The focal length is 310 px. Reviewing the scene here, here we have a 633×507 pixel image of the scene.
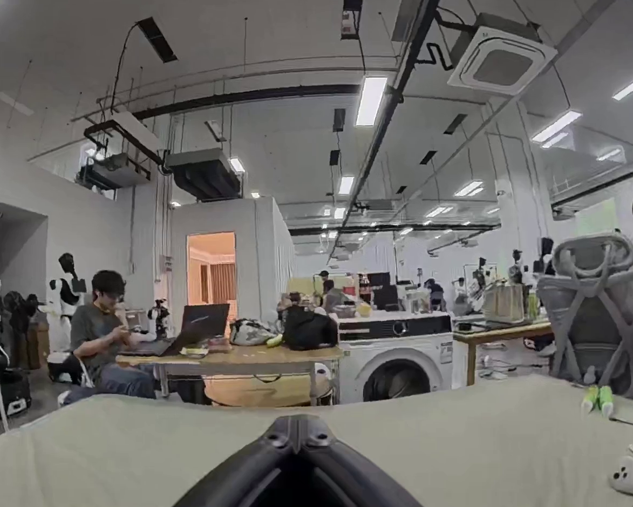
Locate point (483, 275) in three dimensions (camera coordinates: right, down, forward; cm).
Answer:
(361.9, 41.1, 606.7)

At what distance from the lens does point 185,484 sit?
1.602 ft

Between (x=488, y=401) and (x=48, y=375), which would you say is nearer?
(x=488, y=401)

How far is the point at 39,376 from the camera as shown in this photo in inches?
102.84

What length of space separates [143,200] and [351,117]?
5.183 meters

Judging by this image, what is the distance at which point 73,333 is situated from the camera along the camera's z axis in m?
1.539

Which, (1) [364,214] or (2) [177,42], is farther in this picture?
(1) [364,214]

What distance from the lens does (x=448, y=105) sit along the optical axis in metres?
6.563

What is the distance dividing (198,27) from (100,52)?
1820mm

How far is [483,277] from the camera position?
606.4cm

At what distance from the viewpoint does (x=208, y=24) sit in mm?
3933

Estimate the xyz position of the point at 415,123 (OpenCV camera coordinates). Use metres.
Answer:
(2.629, -3.430, 7.462)

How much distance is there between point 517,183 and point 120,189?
8629 mm

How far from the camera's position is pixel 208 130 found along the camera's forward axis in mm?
6979

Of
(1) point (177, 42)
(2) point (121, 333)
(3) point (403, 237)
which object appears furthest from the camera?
(3) point (403, 237)

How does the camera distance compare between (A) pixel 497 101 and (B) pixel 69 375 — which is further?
(A) pixel 497 101

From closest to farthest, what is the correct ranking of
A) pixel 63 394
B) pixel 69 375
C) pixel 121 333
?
pixel 63 394
pixel 121 333
pixel 69 375

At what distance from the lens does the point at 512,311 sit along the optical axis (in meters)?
1.429

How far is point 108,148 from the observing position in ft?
15.474

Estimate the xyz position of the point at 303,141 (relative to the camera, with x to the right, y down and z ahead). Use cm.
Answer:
(-31.8, -304.7, 805.0)

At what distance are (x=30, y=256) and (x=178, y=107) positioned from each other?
130.31 inches

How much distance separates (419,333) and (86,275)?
5.342 meters

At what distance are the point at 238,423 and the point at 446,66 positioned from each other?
413.3 cm
